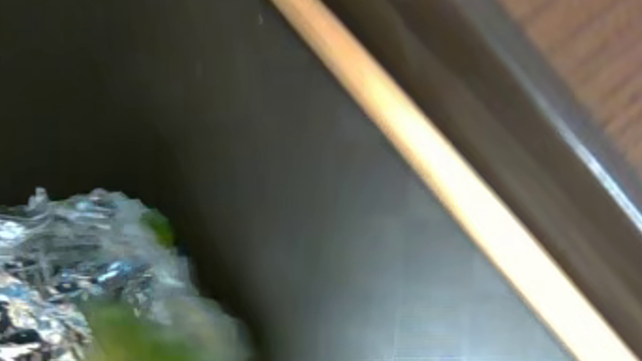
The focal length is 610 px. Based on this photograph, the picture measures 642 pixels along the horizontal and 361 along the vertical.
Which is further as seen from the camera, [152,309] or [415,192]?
[415,192]

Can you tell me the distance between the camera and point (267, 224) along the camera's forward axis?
0.329 feet

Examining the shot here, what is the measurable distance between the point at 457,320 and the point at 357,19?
52 mm

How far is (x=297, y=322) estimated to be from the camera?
4.04 inches

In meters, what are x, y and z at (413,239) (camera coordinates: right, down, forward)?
(0.015, 0.010, 0.105)

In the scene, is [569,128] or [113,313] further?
[569,128]

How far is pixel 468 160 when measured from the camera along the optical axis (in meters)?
0.10

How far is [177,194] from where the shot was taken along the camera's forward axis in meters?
0.10

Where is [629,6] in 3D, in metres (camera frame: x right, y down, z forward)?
(0.049, -0.028, 0.110)

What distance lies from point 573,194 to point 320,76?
0.05 meters

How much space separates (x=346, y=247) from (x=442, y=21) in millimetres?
39

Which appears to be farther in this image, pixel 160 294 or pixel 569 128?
pixel 569 128

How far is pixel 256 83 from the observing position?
0.10 meters

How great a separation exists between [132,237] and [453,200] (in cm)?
5.0

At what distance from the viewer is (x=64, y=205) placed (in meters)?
0.09

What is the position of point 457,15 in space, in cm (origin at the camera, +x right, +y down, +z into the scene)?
(2.1, -2.6, 10.4)

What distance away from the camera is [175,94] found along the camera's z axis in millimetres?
96

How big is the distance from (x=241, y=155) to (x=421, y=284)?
37 mm

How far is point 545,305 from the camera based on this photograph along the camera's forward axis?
105mm

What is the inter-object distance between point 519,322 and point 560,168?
0.087 ft

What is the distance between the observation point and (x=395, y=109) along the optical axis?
98mm
